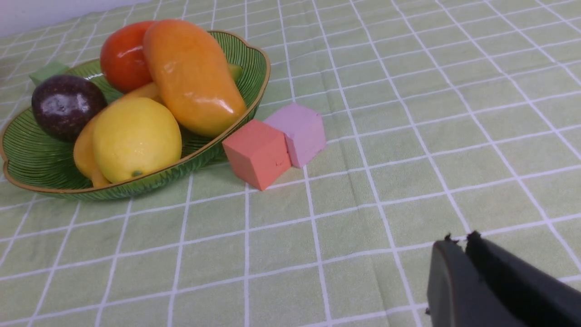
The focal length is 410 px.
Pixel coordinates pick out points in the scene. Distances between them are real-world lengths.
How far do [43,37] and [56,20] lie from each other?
6.2 cm

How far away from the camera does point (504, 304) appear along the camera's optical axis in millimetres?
84

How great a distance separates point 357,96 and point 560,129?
0.541ft

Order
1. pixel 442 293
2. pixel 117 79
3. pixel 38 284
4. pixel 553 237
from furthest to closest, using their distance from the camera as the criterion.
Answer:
pixel 117 79 → pixel 38 284 → pixel 553 237 → pixel 442 293

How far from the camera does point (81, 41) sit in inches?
24.14

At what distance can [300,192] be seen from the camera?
31.0cm

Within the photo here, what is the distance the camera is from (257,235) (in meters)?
0.287

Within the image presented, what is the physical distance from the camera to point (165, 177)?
31.2cm

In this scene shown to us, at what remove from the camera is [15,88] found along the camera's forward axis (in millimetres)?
528

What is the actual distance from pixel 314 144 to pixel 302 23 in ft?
0.831

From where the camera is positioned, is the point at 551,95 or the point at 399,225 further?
the point at 551,95

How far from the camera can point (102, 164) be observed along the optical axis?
0.304 metres

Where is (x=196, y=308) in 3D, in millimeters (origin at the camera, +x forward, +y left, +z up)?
(255, 63, -85)

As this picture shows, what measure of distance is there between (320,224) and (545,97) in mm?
216

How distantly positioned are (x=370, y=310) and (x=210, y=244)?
0.120 meters

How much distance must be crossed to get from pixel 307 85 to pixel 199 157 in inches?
5.97

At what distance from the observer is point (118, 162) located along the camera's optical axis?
30.0cm

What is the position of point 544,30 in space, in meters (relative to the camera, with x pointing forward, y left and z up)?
(0.409, -0.243, 0.139)

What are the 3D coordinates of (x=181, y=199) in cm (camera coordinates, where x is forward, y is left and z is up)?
(32.7, 9.4, -2.3)

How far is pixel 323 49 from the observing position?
46.4 cm

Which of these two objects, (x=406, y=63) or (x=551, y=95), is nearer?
(x=551, y=95)

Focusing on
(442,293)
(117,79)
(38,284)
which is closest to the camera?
(442,293)

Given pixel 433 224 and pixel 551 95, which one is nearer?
pixel 433 224
